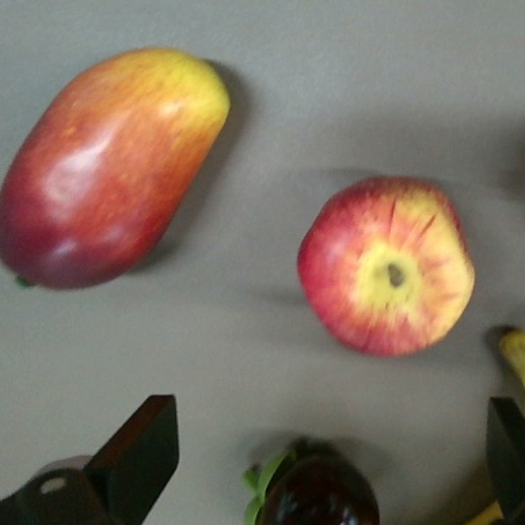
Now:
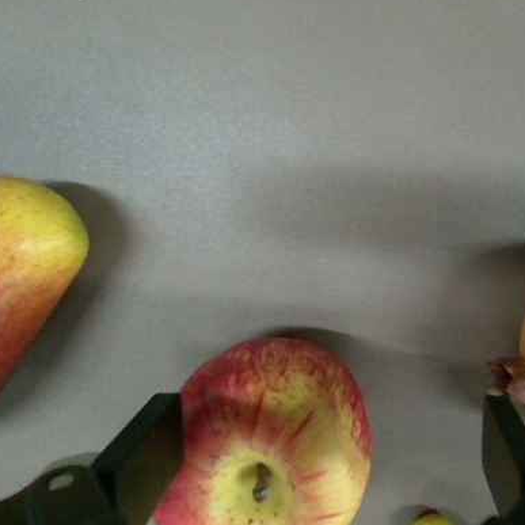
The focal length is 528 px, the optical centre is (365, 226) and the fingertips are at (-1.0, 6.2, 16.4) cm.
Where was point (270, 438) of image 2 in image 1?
[403, 235]
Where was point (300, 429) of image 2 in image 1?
[426, 228]
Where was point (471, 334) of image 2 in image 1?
out of view
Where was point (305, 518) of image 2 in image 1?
[433, 298]
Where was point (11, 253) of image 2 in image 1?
[179, 105]
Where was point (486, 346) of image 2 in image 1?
out of view
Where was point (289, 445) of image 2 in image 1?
[418, 240]
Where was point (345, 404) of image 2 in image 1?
[452, 222]
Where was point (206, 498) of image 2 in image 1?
[354, 285]
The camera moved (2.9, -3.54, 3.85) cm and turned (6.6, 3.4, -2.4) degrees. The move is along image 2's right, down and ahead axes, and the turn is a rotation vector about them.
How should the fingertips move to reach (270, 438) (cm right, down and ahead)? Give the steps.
Same point in image 1: (403, 235)
Lens distortion: small
Without the rotation = (403, 235) rotated by (-6.6, -3.4, 2.4) degrees = (370, 297)
Disparity in y = 297 - 438 = -141 px
Pixels from centre = 297 - 226 = 71 px
Depth = (focal length * move down - pixels from centre * move ahead) / disparity = (528 * (-3.54) - 71 * 3.85) / (-141) = (-1869.12 - 273.35) / (-141) = -2142.47 / (-141) = 15.2 cm
Right of the camera = (x - centre x) * depth / focal length = (270 - 365) * 15.2 / 528 = -2.7 cm
Down from the camera = (y - centre y) * depth / focal length = (438 - 226) * 15.2 / 528 = 6.1 cm
Offset = (right, down, depth) - fingertips = (-2.7, 6.1, 15.2) - (-1.0, 6.2, 16.4) = (-1.7, -0.1, -1.2) cm
Between the fingers? yes
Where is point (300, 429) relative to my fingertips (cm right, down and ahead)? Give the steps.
Same point in image 1: (426, 228)
Lens distortion: small
Without the rotation = (426, 228) rotated by (-6.6, -3.4, 2.4) degrees = (393, 291)
Disparity in y = 291 - 429 = -138 px
Pixels from centre = 291 - 226 = 65 px
Depth = (focal length * move down - pixels from centre * move ahead) / disparity = (528 * (-3.54) - 65 * 3.85) / (-138) = (-1869.12 - 250.25) / (-138) = -2119.37 / (-138) = 15.4 cm
Right of the camera = (x - centre x) * depth / focal length = (300 - 365) * 15.4 / 528 = -1.9 cm
Down from the camera = (y - centre y) * depth / focal length = (429 - 226) * 15.4 / 528 = 5.9 cm
Offset = (right, down, depth) - fingertips = (-1.9, 5.9, 15.4) - (-1.0, 6.2, 16.4) = (-0.9, -0.3, -1.0) cm
Between the fingers? yes
